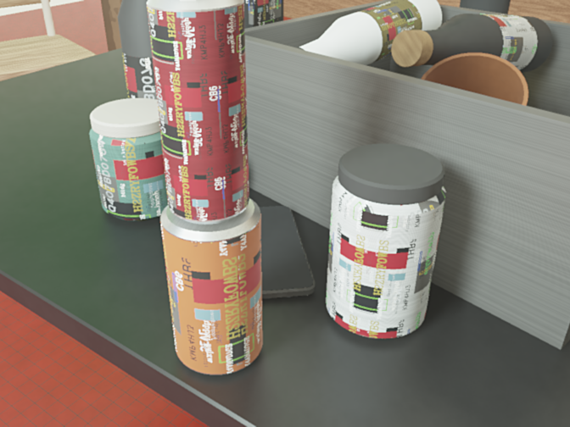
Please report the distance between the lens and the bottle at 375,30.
around 635 millimeters

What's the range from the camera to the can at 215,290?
around 364 millimeters

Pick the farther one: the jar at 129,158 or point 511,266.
the jar at 129,158

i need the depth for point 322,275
around 513 millimeters

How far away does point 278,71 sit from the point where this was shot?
around 557 millimeters

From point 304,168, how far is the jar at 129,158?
around 176 millimeters

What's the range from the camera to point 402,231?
around 387 millimeters

